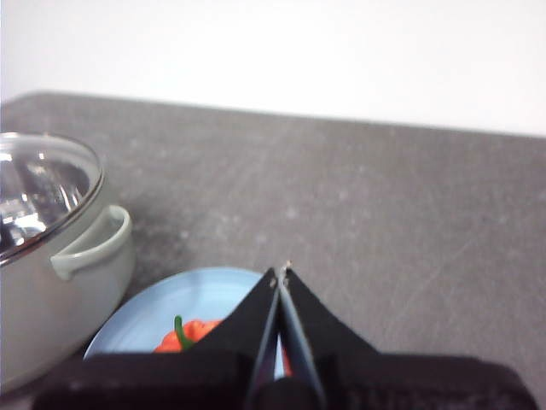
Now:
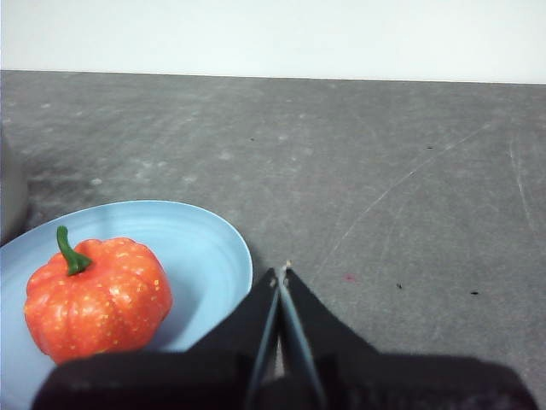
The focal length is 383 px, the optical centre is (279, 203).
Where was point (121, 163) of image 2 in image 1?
[202, 215]
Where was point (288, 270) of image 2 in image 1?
on the gripper
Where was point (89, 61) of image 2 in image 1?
[167, 93]
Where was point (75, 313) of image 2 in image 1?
hidden
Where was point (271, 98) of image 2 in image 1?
[333, 145]
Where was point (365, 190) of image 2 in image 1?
[419, 265]
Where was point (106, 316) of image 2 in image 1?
hidden
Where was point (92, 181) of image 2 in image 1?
[180, 234]
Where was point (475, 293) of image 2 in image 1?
hidden
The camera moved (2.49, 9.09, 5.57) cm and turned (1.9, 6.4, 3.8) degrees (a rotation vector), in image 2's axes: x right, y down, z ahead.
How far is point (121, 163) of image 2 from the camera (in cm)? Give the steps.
Match in image 1: (202, 215)
Lens distortion: small
Without the rotation = (202, 215) rotated by (-1.9, -6.4, -3.8) degrees = (158, 235)
Parallax in y = 235 − 163 = 72 px
Pixels from centre = 235 − 203 = 32 px
Depth = (focal length × move down − pixels from centre × move ahead) / parallax = (383 × 9.09 − 32 × 5.57) / 72 = (3481.47 − 178.24) / 72 = 3303.23 / 72 = 45.9 cm
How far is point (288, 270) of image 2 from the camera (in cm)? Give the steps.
Match in image 1: it moves with the camera, so can't triangulate
Estimated depth ≈ 13.2 cm
